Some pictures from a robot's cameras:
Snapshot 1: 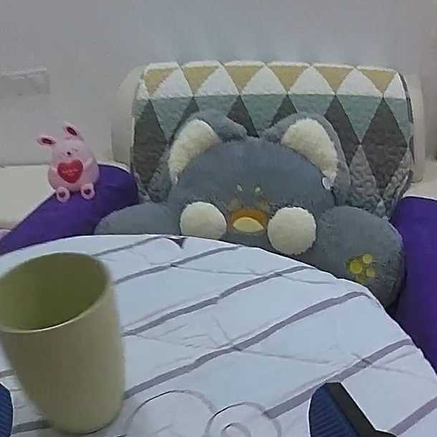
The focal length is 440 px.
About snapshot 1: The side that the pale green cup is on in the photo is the left.
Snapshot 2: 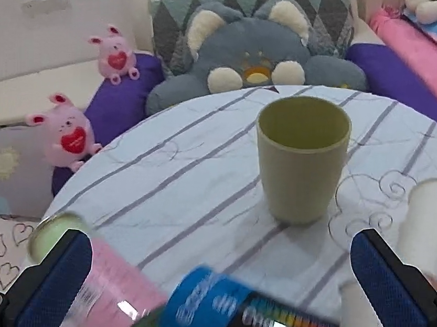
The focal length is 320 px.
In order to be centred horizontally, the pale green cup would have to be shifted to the left.
